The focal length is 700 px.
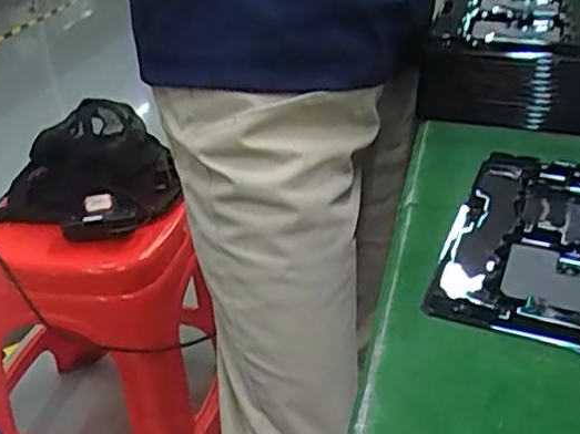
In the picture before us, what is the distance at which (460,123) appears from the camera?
0.693 m

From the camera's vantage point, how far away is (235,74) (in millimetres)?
620

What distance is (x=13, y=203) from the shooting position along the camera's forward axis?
1.030 meters

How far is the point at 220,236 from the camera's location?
0.638 metres

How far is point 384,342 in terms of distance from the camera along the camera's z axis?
0.407 m

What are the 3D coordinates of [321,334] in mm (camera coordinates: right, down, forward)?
(29, 111, 663)

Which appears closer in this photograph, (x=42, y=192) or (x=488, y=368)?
(x=488, y=368)

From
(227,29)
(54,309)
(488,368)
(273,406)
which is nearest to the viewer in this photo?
(488,368)

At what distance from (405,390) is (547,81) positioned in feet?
1.247

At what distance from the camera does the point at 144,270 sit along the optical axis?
995 mm

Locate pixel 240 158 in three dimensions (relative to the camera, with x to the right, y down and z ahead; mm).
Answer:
(-44, -51, 616)

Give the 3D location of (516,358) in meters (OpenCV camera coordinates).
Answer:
(0.126, 0.079, 0.396)

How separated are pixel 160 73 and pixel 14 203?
499 mm

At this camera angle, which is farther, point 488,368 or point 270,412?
point 270,412

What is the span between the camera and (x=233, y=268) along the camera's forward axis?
64.5cm

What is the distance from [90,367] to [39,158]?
1.609 feet

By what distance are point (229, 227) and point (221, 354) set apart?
0.148 meters

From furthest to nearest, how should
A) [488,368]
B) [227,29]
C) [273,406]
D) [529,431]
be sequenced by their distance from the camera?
[273,406]
[227,29]
[488,368]
[529,431]

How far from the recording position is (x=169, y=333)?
1008 mm

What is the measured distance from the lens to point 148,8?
2.072 feet

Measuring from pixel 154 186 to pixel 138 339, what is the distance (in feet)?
0.824

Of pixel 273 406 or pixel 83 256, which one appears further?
pixel 83 256

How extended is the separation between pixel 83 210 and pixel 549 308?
0.724 meters
